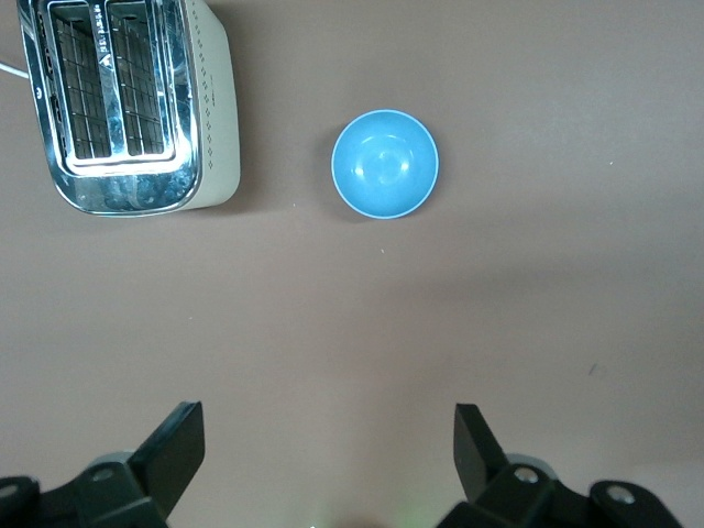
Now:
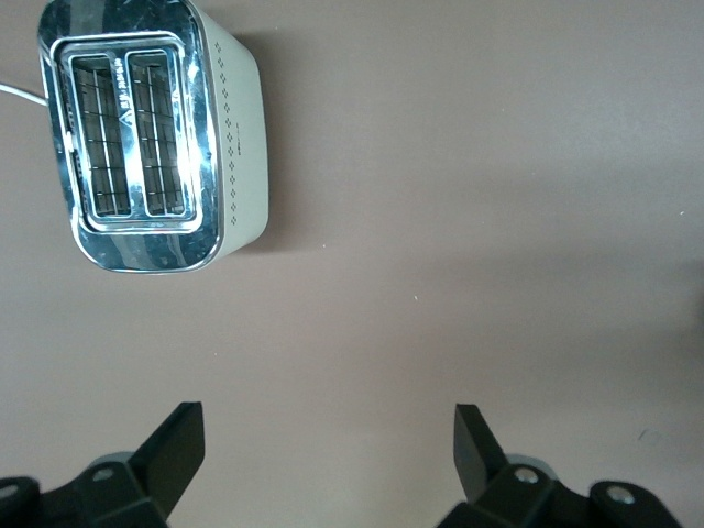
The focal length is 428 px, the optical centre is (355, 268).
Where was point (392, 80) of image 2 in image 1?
[351, 48]
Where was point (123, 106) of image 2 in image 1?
[103, 50]
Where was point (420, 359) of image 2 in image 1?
[389, 310]
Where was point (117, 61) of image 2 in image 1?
[96, 7]
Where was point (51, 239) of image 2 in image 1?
[17, 209]
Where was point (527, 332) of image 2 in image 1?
[485, 279]
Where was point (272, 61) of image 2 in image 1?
[239, 30]
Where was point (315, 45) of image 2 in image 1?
[279, 16]
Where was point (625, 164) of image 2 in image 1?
[560, 120]
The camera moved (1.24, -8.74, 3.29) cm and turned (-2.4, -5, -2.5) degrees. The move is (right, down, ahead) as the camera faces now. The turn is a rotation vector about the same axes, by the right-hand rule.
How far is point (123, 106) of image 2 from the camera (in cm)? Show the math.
Same point in image 1: (103, 50)
Lens distortion: small
Without the rotation = (103, 50) rotated by (2.4, 5, 2.5) degrees = (156, 28)
Disparity in y = 28 − 106 = -78 px
Pixels from centre = 28 − 268 = -240 px
Depth = (focal length × move down − pixels from centre × move ahead) ÷ disparity = (428 × (-8.74) − (-240) × 3.29) ÷ (-78) = (-3740.72 − (-789.6)) ÷ (-78) = -2951.12 ÷ (-78) = 37.8 cm
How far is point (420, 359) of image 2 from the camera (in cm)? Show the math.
Same point in image 1: (389, 310)
Lens distortion: small
Without the rotation = (389, 310) rotated by (2.4, 5, 2.5) degrees = (425, 295)
Disparity in y = 295 − 359 = -64 px
Pixels from centre = 295 − 268 = 27 px
Depth = (focal length × move down − pixels from centre × move ahead) ÷ disparity = (428 × (-8.74) − 27 × 3.29) ÷ (-64) = (-3740.72 − 88.83) ÷ (-64) = -3829.55 ÷ (-64) = 59.8 cm
